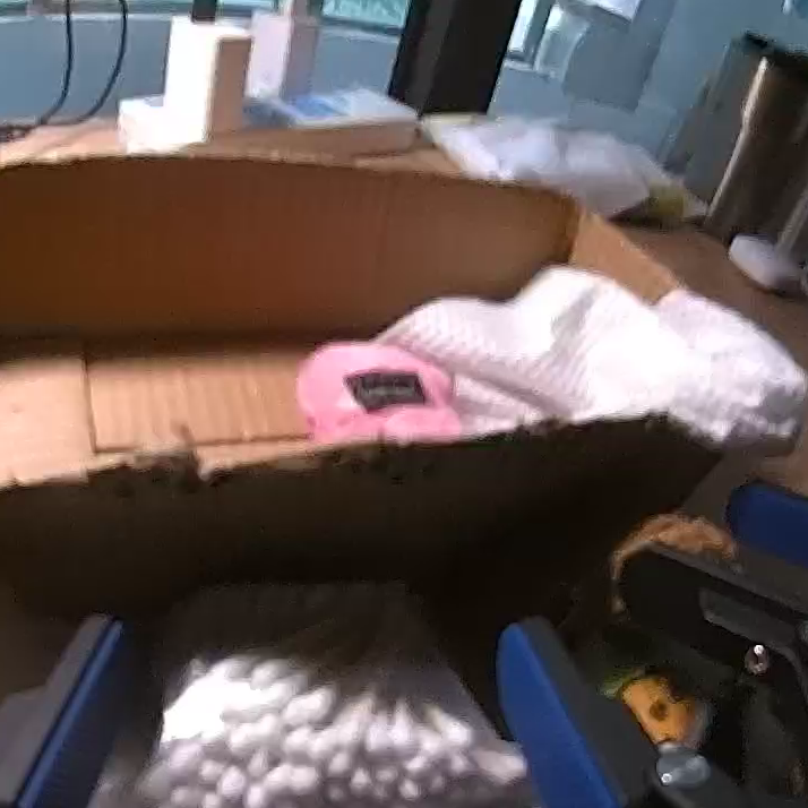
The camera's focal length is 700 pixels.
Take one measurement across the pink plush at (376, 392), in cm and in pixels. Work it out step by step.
True size ≈ 4.8 cm
Edge pixels: (298, 392), (452, 392)
Size in pixels = 452 - 298 = 154 px
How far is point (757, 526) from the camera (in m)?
0.167
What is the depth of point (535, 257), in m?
0.272
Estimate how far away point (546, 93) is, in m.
1.940
